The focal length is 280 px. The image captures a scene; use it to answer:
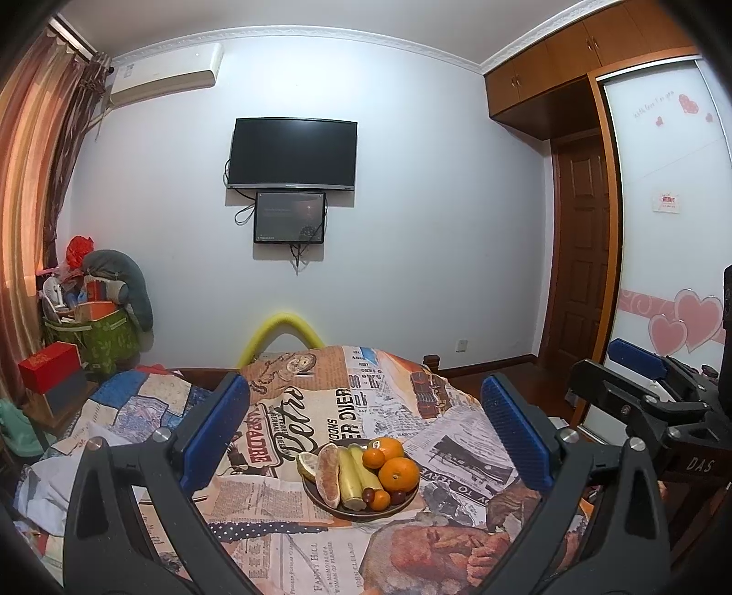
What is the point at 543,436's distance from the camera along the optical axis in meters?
0.067

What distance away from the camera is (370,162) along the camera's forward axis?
1592mm

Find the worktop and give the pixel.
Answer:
[293,540]

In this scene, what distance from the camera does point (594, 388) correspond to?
0.093 m

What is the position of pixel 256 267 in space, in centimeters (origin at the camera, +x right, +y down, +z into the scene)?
(-63.5, -15.8, 153.2)

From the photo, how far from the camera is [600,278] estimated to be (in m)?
1.530

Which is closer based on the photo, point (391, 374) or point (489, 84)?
point (391, 374)

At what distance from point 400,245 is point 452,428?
52.19 inches

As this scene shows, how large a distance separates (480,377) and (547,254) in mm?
1206

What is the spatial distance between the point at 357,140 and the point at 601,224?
1830mm

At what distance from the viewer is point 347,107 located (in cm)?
148.5

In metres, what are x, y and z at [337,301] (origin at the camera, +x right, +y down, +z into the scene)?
(-0.179, 0.036, 1.696)

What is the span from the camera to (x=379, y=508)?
12.73 inches

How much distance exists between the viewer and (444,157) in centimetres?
170.8

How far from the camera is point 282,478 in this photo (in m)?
0.379

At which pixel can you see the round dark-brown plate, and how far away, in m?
(348, 513), 0.314 m

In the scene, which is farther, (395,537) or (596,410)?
(596,410)

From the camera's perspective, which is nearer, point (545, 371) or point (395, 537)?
point (395, 537)

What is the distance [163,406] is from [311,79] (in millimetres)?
1914
